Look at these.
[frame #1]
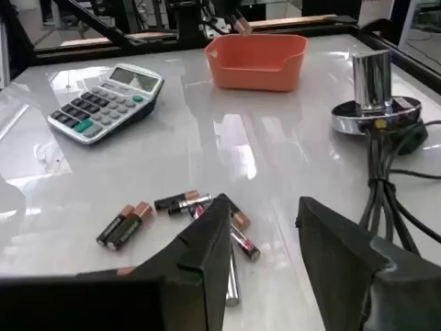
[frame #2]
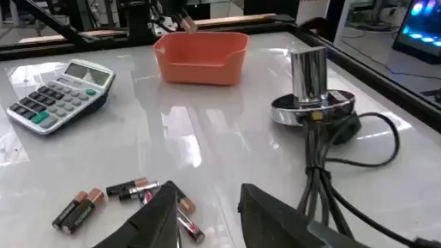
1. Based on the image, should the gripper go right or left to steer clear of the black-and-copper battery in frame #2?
right
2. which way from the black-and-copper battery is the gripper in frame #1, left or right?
right
